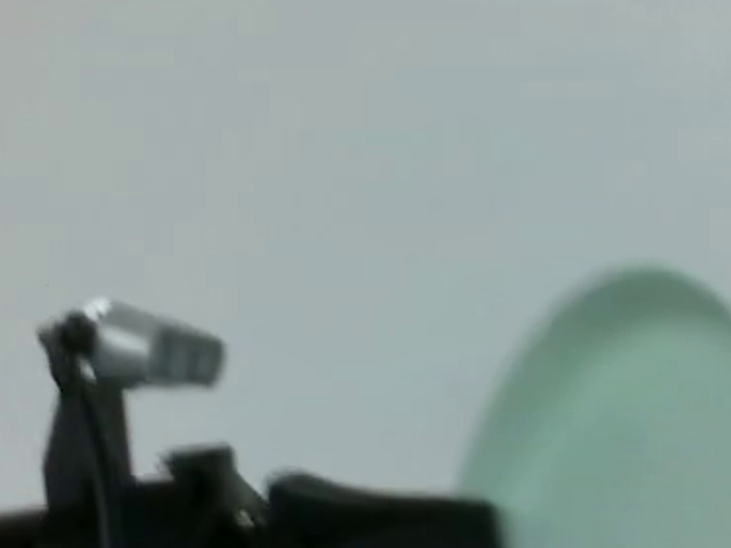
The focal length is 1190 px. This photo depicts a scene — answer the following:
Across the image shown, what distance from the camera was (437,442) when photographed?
708 mm

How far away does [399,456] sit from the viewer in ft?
2.364

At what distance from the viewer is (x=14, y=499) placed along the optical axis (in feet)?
2.816

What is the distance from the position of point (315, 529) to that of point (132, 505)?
57 mm

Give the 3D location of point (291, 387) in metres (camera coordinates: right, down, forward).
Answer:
(-0.046, 0.070, 0.735)

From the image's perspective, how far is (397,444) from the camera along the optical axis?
2.357 feet

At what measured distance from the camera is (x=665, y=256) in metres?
0.612

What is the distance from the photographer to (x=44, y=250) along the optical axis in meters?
0.781

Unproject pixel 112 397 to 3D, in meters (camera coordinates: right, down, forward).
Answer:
(-0.081, 0.040, 0.384)

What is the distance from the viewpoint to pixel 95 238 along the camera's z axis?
30.07 inches

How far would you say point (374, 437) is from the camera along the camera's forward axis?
723 mm

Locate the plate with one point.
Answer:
(631,529)
